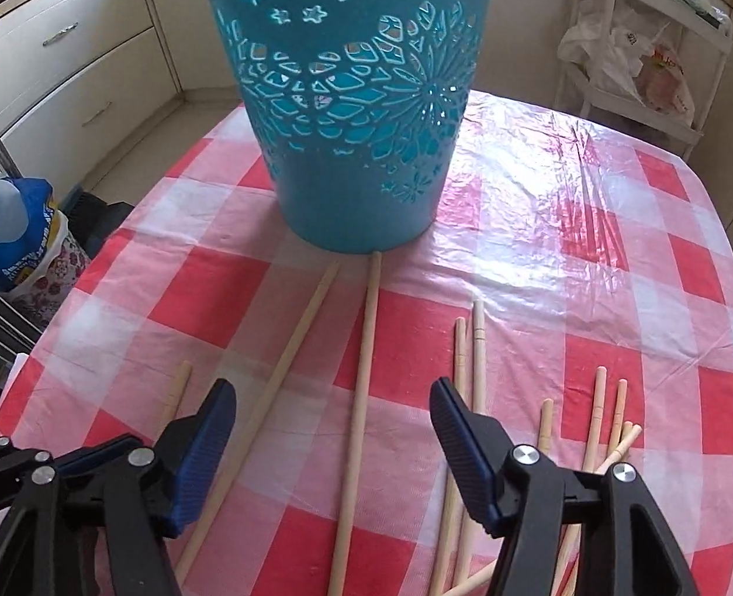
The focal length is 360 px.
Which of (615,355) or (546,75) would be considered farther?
(546,75)

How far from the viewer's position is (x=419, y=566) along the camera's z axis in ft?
0.370

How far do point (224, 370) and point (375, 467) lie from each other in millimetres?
83

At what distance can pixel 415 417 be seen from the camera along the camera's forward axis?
0.150m

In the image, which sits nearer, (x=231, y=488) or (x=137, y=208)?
(x=231, y=488)

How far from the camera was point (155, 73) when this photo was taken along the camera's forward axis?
3.241 ft

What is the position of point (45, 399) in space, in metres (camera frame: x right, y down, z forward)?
(-0.182, 0.060, 0.139)

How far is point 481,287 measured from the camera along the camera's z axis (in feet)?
0.609

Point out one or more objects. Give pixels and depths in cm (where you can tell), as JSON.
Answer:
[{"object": "teal cut-out basket", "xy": [347, 96], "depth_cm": 11.2}, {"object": "blue bag", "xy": [13, 231]}]

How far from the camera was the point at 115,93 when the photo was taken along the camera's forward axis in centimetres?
85.5

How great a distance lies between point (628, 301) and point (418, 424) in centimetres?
15.1

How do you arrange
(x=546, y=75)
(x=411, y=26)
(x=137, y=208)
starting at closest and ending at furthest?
(x=411, y=26) < (x=137, y=208) < (x=546, y=75)

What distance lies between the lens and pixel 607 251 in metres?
0.198

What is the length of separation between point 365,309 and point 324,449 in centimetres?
7.1

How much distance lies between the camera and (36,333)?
1.459 ft

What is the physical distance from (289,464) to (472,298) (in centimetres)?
12.0

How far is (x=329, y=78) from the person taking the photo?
0.346 feet

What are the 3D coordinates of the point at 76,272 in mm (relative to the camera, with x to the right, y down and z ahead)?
(-554, -50, 527)
